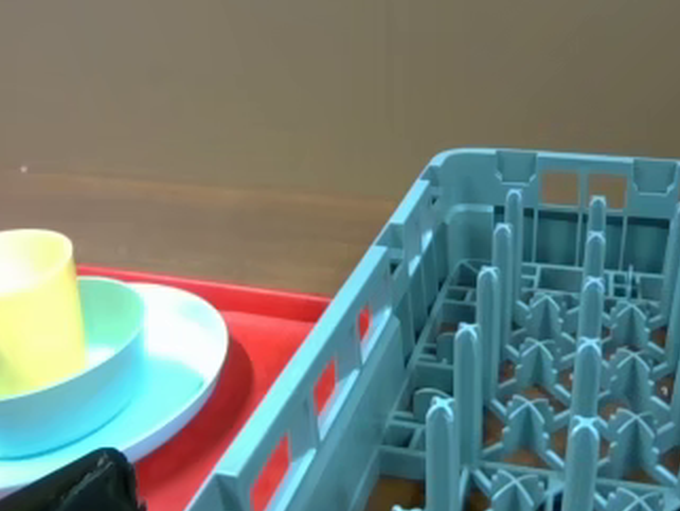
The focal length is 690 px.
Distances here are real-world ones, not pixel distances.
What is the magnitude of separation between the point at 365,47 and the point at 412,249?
0.28 m

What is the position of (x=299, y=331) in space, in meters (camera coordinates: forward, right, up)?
(0.467, -0.024, -0.050)

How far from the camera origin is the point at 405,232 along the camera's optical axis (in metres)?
0.38

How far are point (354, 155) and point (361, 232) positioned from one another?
0.09 metres

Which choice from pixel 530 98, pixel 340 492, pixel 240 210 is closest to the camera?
pixel 340 492

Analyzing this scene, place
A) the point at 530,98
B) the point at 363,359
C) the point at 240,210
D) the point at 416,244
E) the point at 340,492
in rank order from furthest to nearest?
the point at 240,210 → the point at 530,98 → the point at 416,244 → the point at 363,359 → the point at 340,492

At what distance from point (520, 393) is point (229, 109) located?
1.424 feet

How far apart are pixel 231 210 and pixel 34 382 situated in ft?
1.01

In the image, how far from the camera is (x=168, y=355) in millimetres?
445

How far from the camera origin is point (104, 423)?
38.3cm

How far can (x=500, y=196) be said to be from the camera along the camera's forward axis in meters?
0.47

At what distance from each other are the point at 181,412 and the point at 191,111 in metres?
0.40

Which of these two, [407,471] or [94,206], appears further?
[94,206]

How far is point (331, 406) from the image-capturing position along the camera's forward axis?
297mm

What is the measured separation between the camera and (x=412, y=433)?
0.35m

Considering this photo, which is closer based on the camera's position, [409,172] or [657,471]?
[657,471]

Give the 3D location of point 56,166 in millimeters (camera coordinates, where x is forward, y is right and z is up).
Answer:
(794, -297, 96)

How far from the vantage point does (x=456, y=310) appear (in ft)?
1.48

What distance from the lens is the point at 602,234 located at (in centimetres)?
44.2

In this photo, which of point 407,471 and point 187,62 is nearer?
point 407,471

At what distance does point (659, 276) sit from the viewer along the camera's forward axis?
1.468ft

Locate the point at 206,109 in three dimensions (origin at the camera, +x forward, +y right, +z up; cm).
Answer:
(69.4, -12.6, 14.2)

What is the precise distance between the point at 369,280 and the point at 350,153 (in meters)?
0.35
